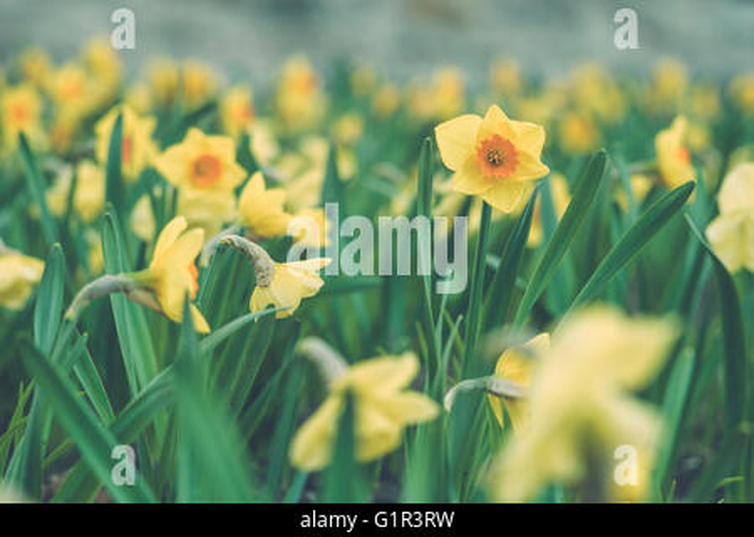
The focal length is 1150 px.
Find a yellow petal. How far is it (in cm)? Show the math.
Location: (456, 140)
Endpoints: (446, 166), (468, 114)
Apparent size = sqrt((468 - 446)^2 + (166 - 114)^2) = 56 px
Physical size ≈ 3.6 cm
Distance = focal length * physical size / apparent size = 1150 * 3.6 / 56 = 73.9 cm
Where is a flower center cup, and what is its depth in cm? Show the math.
Location: (496, 156)
Endpoints: (485, 140), (510, 175)
Apparent size = sqrt((510 - 485)^2 + (175 - 140)^2) = 43 px
Physical size ≈ 2.7 cm
Distance = focal length * physical size / apparent size = 1150 * 2.7 / 43 = 72.2 cm
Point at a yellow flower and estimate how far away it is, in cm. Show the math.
Location: (587, 408)
Endpoints: (530, 499), (637, 319)
Apparent size = sqrt((637 - 530)^2 + (499 - 319)^2) = 209 px
Physical size ≈ 8.6 cm
Distance = focal length * physical size / apparent size = 1150 * 8.6 / 209 = 47.3 cm
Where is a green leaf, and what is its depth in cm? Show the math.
Location: (128, 312)
Endpoints: (106, 212), (143, 386)
Apparent size = sqrt((143 - 106)^2 + (386 - 212)^2) = 178 px
Physical size ≈ 11.2 cm
Distance = focal length * physical size / apparent size = 1150 * 11.2 / 178 = 72.4 cm
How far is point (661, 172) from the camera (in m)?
0.97
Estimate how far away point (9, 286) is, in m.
0.84
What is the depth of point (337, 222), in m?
0.93
